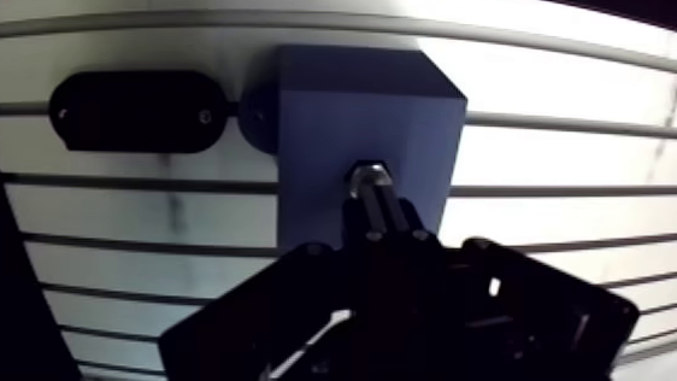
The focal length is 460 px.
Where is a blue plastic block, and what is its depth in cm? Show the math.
Position in the image: (328, 121)
Endpoints: (277, 147), (457, 150)
Size in pixels = √((457 - 277)² + (150 - 147)²) = 180 px
Actual size ≈ 7.4 cm
Distance from the camera = focal length × actual size / size in pixels = 460 × 7.4 / 180 = 18.9 cm
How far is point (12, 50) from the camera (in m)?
0.228
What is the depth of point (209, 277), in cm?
30.9
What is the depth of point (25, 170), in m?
0.266
